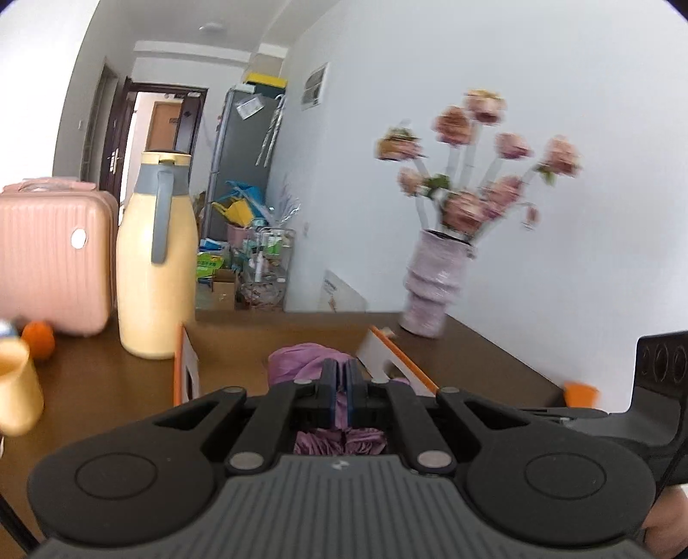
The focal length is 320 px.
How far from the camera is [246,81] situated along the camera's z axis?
2.55 meters

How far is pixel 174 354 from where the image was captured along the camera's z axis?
17.52 inches

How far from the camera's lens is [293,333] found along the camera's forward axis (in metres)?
0.50

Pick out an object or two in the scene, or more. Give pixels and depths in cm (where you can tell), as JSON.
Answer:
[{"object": "purple cloth", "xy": [296, 359]}, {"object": "yellow mug", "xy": [16, 391]}, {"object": "yellow thermos jug", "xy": [154, 262], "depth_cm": 37.6}, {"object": "pink suitcase", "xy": [51, 253]}, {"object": "orange", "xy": [39, 340]}, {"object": "open cardboard box", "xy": [275, 333], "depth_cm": 48.4}]

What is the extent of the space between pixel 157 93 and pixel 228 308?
3596 mm

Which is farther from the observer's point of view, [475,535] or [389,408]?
[389,408]

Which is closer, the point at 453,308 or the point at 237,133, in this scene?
the point at 453,308

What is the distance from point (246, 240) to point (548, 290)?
2092 mm

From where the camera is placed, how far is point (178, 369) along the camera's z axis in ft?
1.06

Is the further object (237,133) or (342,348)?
(237,133)

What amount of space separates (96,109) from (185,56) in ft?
5.01

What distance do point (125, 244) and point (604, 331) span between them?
0.89m

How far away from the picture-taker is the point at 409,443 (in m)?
0.07

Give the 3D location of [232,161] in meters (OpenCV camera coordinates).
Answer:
(-1.000, -1.160, 2.666)

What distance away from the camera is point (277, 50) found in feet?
9.22

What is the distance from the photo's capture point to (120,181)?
3363mm

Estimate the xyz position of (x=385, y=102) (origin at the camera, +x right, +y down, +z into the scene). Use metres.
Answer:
(0.195, -0.823, 1.252)

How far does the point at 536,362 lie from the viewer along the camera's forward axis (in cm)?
66.7
